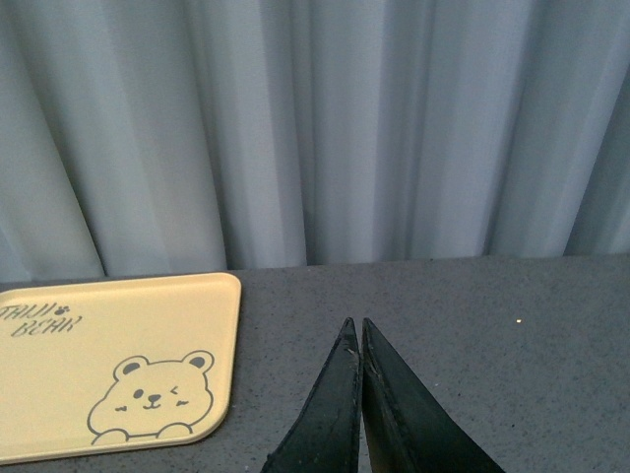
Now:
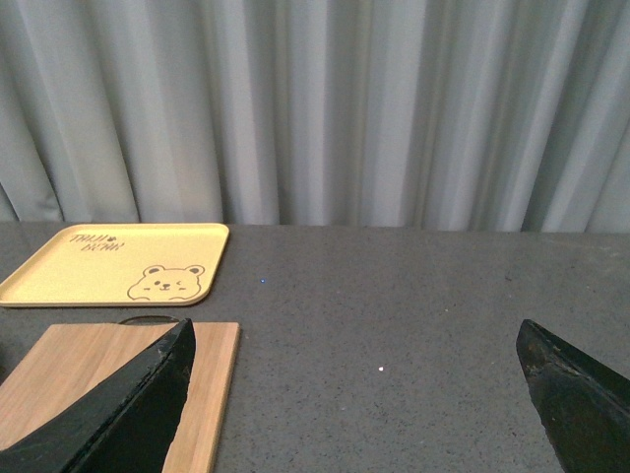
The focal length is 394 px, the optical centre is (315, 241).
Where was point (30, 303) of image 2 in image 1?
out of view
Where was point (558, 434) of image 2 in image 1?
on the gripper
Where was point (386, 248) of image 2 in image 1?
[474, 294]
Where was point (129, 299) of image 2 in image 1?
[90, 436]
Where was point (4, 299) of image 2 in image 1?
out of view
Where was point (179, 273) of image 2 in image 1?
[174, 369]
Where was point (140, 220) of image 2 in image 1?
[105, 272]
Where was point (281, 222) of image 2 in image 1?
[308, 260]
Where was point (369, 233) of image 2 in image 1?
[438, 269]
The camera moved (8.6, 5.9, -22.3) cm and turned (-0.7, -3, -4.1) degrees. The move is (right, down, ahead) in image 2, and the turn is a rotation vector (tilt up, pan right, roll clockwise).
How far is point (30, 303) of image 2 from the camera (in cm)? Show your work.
Match in image 1: out of view, so can't triangulate
Estimated depth ~ 53.4 cm
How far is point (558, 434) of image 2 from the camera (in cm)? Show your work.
Match in image 1: it moves with the camera, so can't triangulate
Estimated depth ~ 8.5 cm
